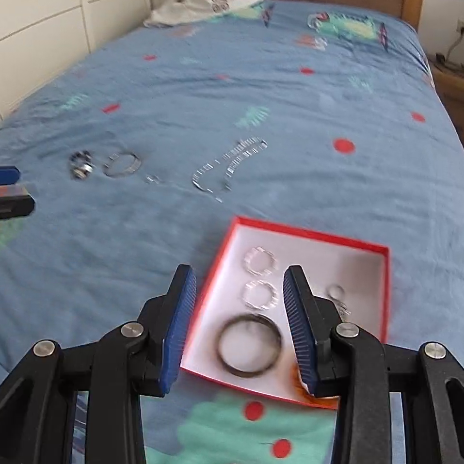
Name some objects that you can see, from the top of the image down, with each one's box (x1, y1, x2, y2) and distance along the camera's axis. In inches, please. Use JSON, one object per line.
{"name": "silver chain necklace", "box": [192, 138, 268, 194], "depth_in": 21.6}
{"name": "white box with red rim", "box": [181, 216, 390, 408], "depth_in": 15.5}
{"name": "silver ring", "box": [326, 283, 346, 302], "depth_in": 13.5}
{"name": "orange bracelet", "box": [292, 361, 339, 410], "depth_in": 9.5}

